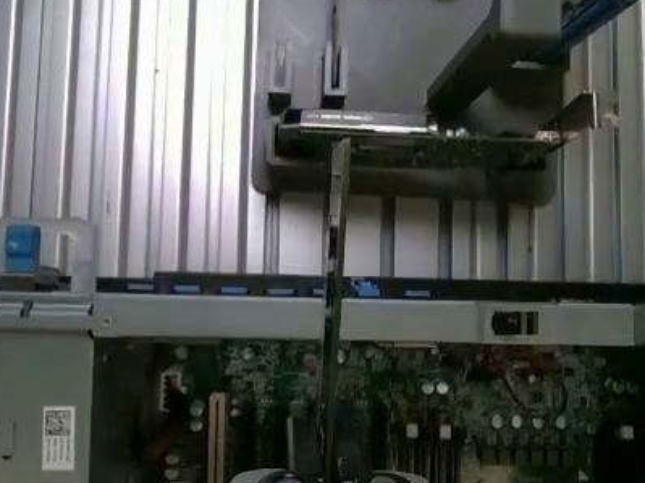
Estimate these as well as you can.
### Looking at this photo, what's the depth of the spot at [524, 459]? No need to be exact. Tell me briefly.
41 cm or so.

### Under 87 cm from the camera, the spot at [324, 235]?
Yes

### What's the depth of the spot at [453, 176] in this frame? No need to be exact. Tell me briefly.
That's 44 cm.

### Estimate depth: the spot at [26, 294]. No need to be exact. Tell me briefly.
25 cm or so.

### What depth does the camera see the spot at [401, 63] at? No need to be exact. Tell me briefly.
Around 44 cm.

